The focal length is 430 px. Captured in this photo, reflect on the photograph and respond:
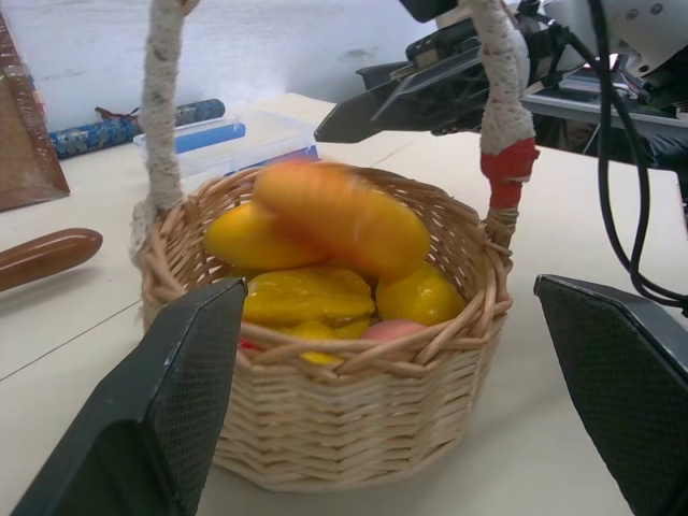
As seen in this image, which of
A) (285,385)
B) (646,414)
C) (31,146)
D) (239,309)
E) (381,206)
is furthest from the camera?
(31,146)

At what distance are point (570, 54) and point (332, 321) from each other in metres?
0.215

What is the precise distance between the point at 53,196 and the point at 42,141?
0.070m

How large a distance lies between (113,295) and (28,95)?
0.354 metres

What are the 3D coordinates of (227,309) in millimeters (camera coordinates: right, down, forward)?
(-24, 11, 88)

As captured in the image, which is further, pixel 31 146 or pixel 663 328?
pixel 31 146

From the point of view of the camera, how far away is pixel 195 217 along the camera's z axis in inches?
10.27

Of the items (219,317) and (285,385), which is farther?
(285,385)

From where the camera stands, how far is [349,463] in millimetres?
188

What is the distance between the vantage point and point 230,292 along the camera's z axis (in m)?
0.091

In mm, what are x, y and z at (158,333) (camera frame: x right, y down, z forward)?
(-30, 12, 69)

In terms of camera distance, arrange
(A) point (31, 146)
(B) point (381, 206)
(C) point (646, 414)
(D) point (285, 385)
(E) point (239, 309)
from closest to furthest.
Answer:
(C) point (646, 414) < (E) point (239, 309) < (D) point (285, 385) < (B) point (381, 206) < (A) point (31, 146)

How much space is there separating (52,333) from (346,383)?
0.268 meters

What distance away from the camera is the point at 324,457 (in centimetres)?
18.3

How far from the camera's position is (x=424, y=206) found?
30.4 centimetres

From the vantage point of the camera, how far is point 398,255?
0.843 feet

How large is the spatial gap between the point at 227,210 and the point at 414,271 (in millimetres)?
133

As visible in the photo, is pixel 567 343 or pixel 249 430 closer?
pixel 567 343

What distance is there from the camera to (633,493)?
0.068 meters

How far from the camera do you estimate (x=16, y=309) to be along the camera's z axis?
0.336m

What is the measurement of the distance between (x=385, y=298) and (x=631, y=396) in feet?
0.661

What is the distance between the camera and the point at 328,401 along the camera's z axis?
0.162 m

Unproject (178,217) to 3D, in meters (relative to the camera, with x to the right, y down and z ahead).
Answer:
(-0.092, -0.023, 0.241)
